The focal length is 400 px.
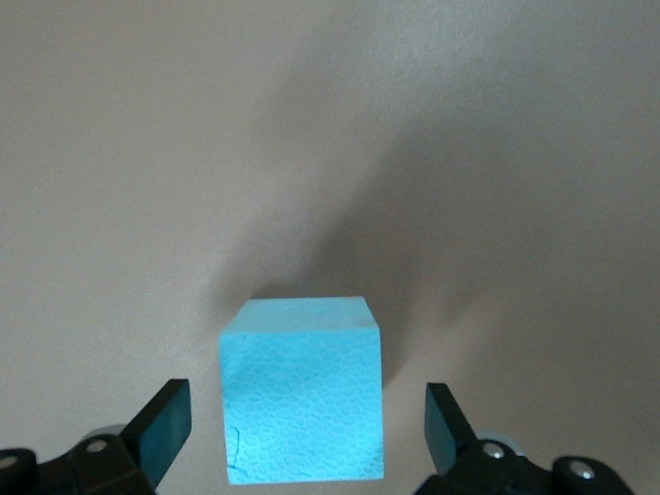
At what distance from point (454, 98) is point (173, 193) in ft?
0.471

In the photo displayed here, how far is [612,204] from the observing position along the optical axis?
0.197 m

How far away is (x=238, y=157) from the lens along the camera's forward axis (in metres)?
0.192

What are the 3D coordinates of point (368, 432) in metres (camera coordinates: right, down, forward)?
(0.012, 0.059, 0.130)

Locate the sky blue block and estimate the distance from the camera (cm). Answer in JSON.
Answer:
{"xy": [301, 390], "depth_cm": 13.0}

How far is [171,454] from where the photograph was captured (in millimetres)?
134

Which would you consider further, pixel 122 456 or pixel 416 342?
pixel 416 342

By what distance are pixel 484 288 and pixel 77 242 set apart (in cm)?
19.9

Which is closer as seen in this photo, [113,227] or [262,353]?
[262,353]

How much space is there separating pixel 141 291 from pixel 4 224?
0.238 feet

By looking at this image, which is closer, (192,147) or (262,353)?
(262,353)

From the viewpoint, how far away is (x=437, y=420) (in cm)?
13.2

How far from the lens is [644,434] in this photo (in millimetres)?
201

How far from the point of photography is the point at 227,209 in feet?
0.634

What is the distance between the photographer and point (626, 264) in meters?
0.198

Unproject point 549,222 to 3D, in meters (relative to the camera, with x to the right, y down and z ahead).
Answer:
(0.107, -0.015, 0.197)

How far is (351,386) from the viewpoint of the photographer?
0.426 ft

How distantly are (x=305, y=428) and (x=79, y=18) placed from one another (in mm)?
210
